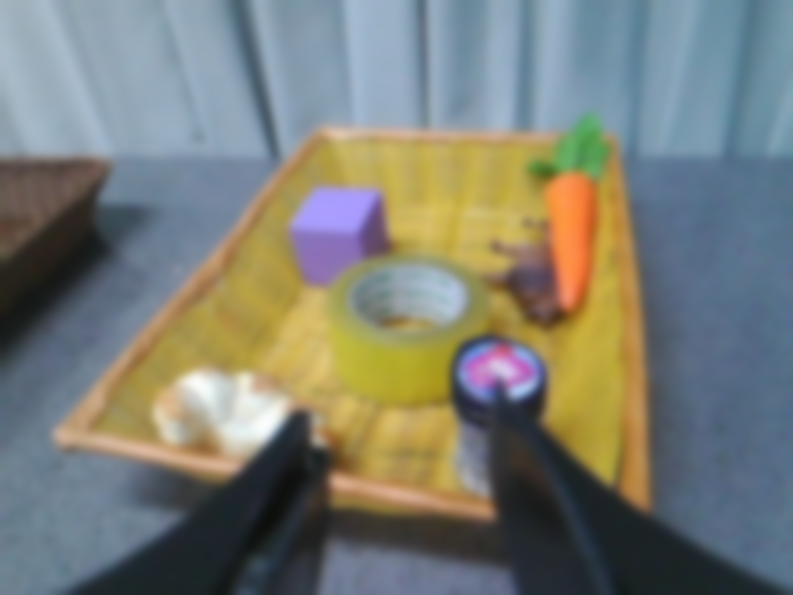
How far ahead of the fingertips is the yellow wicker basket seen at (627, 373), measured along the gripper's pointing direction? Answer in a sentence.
I'd say 194 millimeters.
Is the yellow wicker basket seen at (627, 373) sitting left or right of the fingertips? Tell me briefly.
Right for the yellow wicker basket seen at (627, 373).
